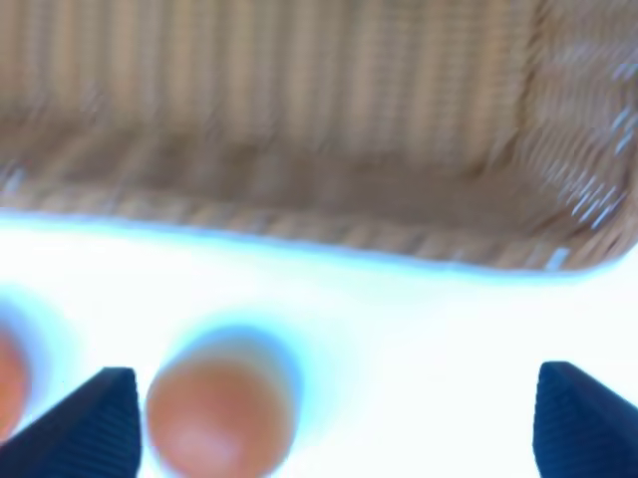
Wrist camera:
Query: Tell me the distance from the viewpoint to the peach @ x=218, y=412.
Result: approximately 0.252 m
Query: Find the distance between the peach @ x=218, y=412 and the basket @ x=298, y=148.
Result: approximately 0.119 m
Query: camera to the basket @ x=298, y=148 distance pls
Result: approximately 0.268 m
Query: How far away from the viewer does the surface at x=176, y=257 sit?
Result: approximately 0.280 m
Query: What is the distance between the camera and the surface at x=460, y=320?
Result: approximately 0.285 m
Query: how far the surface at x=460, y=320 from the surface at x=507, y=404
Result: approximately 0.049 m
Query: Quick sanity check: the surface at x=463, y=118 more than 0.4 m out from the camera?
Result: no
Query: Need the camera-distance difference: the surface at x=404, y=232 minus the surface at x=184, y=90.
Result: approximately -0.044 m
